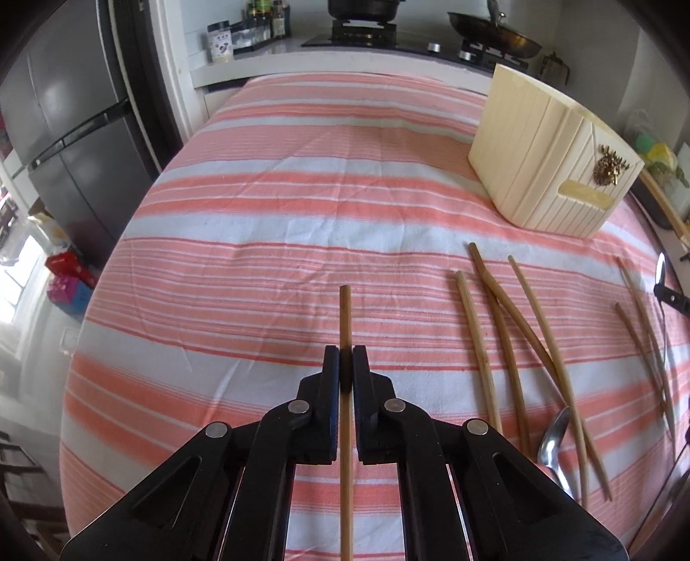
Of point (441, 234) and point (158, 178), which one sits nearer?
point (441, 234)

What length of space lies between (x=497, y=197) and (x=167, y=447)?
0.32m

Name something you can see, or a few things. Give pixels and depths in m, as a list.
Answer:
- table (302,216): 0.195 m
- cream ribbed plastic utensil holder (548,168): 0.148 m
- thin bamboo chopstick (345,315): 0.139 m

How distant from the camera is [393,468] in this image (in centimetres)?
11.2

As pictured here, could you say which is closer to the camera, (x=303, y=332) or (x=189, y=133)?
(x=303, y=332)

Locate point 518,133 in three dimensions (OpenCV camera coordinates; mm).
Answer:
(148, -128, 161)

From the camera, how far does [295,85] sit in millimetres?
379

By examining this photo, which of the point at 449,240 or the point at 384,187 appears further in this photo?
the point at 384,187

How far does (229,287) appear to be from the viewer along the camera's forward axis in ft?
0.53

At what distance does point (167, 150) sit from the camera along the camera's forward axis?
20.10 inches

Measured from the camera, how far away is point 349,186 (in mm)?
214

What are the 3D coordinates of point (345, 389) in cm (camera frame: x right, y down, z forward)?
(0.1, 4.3, 10.6)

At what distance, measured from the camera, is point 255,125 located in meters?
0.28

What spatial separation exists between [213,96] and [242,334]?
63.0 cm

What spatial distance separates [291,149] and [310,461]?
0.872ft

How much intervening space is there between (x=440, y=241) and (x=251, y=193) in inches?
6.25

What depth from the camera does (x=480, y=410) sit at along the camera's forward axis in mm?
126

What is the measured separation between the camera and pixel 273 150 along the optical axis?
0.24 m
